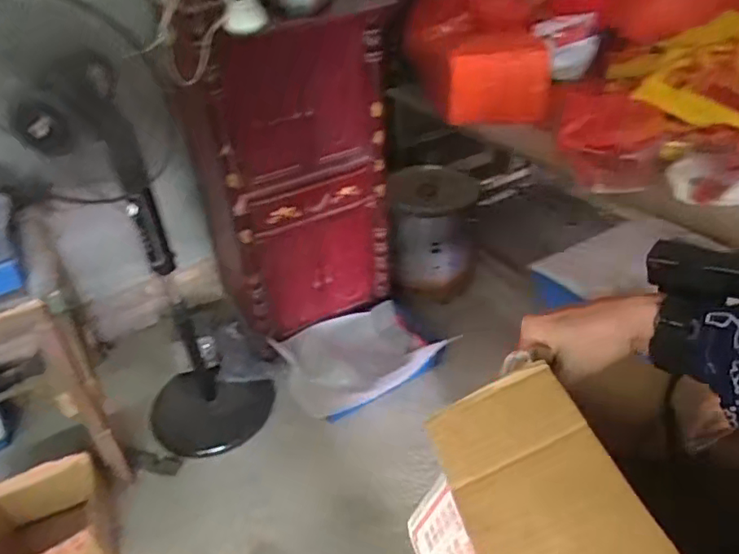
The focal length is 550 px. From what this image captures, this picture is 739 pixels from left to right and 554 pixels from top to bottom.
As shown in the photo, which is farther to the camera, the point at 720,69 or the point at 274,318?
the point at 274,318

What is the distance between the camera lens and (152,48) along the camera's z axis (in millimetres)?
1171

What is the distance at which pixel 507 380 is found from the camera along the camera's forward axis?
42.4 centimetres

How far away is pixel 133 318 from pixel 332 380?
2.743ft

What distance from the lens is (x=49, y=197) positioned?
4.376 feet

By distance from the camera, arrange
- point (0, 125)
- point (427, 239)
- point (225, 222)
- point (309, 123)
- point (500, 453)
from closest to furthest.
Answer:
1. point (500, 453)
2. point (0, 125)
3. point (309, 123)
4. point (225, 222)
5. point (427, 239)

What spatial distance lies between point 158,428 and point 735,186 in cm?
156.6

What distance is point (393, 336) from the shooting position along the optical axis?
194.8cm

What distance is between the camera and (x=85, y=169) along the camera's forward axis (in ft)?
3.910

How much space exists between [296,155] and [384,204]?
340 millimetres

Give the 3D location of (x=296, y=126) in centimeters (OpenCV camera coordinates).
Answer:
(-20.2, -41.7, 148.8)

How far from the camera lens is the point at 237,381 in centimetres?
171.2

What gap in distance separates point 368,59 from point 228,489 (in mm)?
1246

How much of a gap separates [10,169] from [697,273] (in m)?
1.352

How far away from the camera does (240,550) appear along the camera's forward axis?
1286 millimetres

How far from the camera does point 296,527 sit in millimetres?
1328

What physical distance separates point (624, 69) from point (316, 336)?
124.4 cm

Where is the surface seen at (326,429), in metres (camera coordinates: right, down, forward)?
(-0.125, 0.433, 1.565)

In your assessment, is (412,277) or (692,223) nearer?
(692,223)

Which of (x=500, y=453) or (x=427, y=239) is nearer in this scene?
(x=500, y=453)

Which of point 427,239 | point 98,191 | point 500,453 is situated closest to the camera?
point 500,453

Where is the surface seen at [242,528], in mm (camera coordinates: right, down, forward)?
(-309, 607, 1328)

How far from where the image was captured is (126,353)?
1967 millimetres
